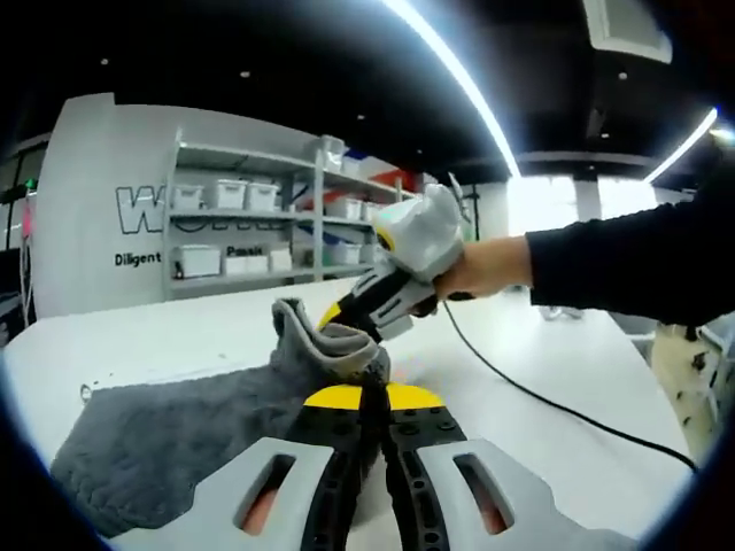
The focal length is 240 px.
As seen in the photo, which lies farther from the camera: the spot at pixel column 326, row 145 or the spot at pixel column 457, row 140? My answer is the spot at pixel column 457, row 140.
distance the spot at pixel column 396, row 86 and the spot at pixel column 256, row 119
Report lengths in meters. About 1.74 m apart.
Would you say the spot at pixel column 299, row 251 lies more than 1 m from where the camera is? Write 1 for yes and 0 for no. 1
